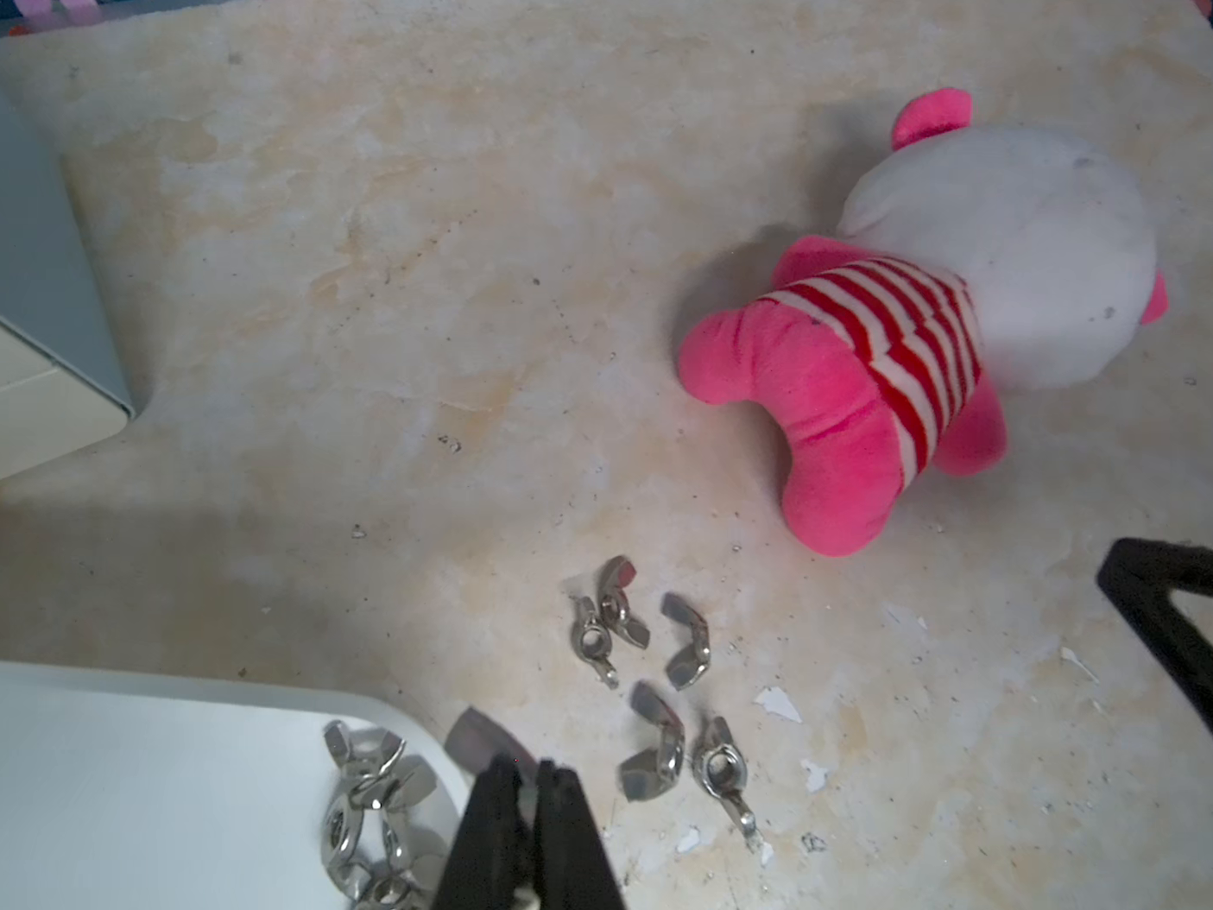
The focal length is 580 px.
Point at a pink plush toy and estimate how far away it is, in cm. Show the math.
Location: (985, 284)
Opposite edges: (786, 436), (1099, 151)
Size in pixels = √((1099 − 786)² + (436 − 151)²) = 423 px
Actual size ≈ 16.6 cm
Depth = focal length × actual size / size in pixels = 580 × 16.6 / 423 = 22.8 cm
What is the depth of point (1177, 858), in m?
0.242
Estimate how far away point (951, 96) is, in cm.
25.0
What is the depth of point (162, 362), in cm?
25.2
